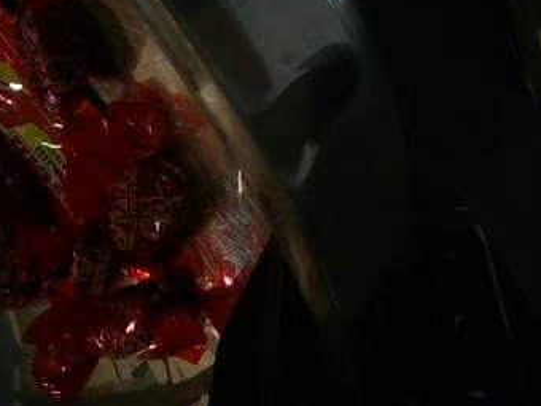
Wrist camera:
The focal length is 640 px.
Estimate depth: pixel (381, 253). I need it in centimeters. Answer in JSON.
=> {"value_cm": 7.8}
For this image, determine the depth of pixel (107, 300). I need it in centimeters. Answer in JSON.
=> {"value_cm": 18.5}
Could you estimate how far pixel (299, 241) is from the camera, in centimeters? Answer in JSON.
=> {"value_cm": 7.0}
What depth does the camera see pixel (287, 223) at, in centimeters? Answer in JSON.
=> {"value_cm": 6.9}
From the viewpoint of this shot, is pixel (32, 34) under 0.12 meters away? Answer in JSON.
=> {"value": false}
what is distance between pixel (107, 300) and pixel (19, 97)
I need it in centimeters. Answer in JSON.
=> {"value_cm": 6.0}
